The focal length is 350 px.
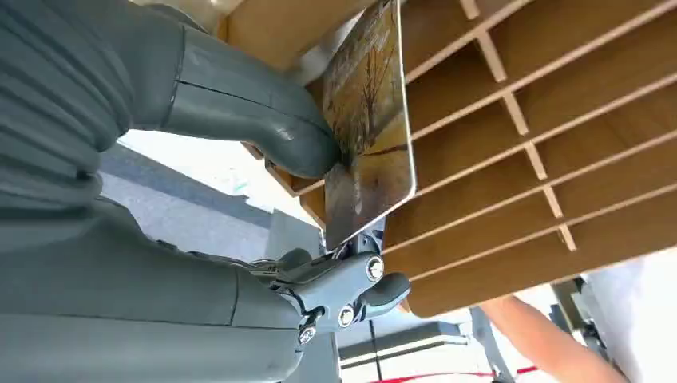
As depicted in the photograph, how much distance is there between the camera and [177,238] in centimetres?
191.9

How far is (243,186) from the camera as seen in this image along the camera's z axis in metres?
0.257

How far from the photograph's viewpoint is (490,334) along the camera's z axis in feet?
10.370
